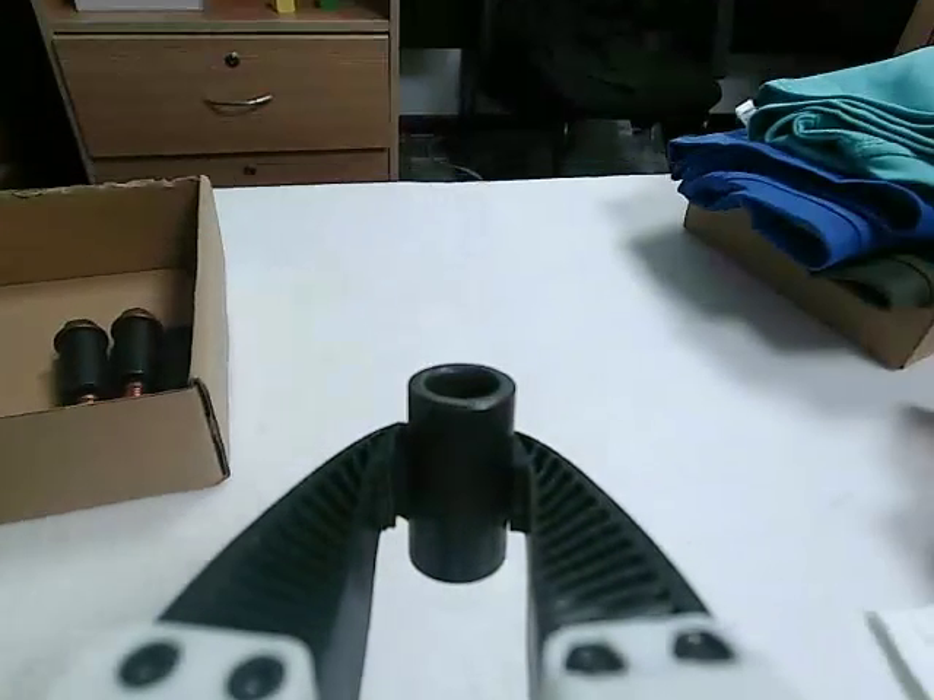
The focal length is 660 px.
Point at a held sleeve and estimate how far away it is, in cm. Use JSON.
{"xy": [458, 481], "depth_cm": 12.1}
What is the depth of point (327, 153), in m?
1.039
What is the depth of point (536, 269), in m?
0.356
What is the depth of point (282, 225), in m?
0.375
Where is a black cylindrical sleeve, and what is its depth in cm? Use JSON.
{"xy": [461, 409], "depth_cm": 11.7}
